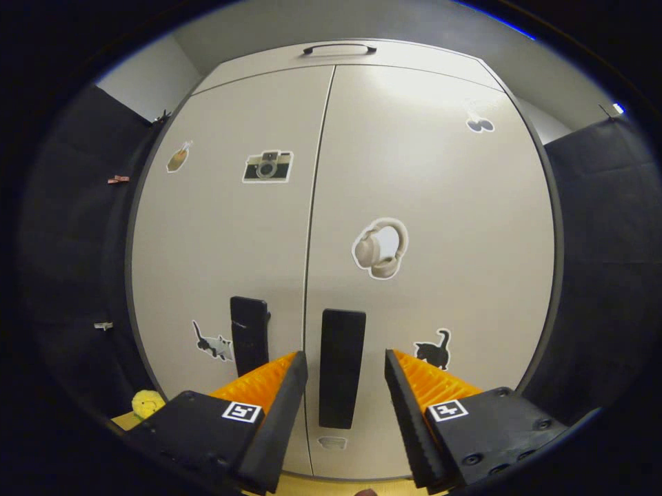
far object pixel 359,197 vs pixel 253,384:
Pixel 359,197.
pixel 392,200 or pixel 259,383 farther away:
Pixel 392,200.
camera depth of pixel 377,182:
16 centimetres.
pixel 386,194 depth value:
16 centimetres.
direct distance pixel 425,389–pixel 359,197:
15 centimetres.
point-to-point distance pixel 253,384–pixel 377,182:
18 centimetres.
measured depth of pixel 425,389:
7 centimetres.
